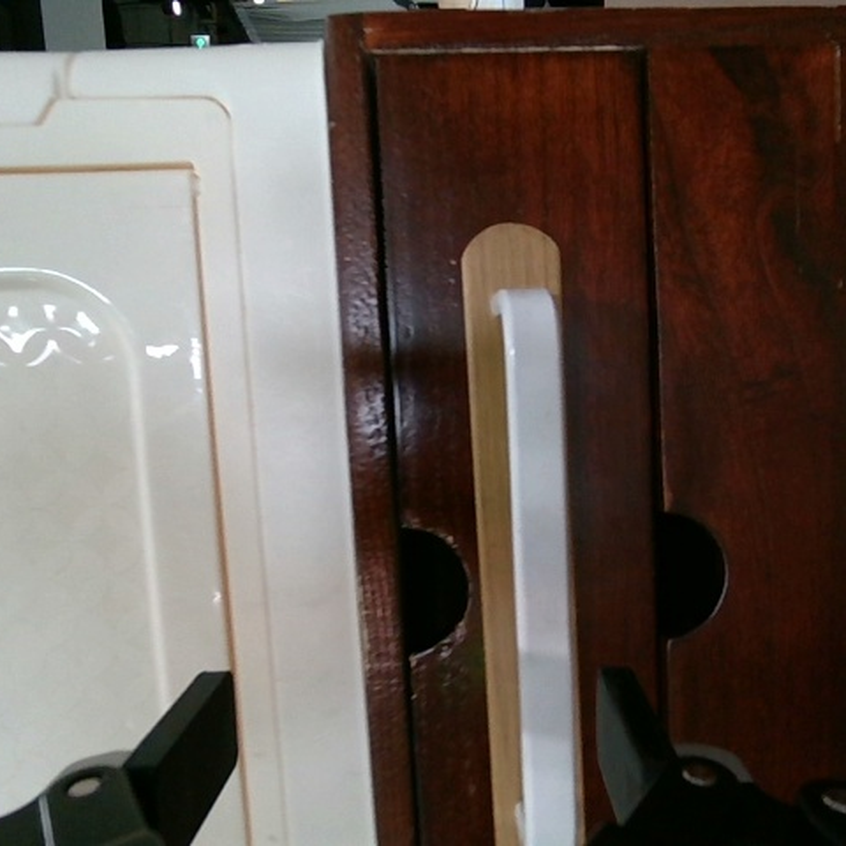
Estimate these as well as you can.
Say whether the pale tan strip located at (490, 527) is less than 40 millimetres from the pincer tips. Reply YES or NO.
NO

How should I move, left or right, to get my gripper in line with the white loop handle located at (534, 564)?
right

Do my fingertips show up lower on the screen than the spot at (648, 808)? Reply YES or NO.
NO

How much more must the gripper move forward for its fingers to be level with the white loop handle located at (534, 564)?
2.1 centimetres

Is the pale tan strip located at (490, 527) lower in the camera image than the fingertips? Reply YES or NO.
NO

